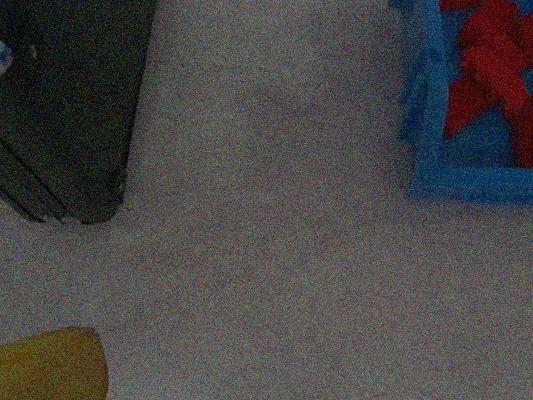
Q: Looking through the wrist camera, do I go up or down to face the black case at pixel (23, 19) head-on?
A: up
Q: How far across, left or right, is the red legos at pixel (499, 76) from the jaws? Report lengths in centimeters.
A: 12 centimeters right
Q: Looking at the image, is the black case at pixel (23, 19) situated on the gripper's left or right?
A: left
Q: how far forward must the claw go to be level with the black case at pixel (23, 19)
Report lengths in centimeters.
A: 16 centimeters
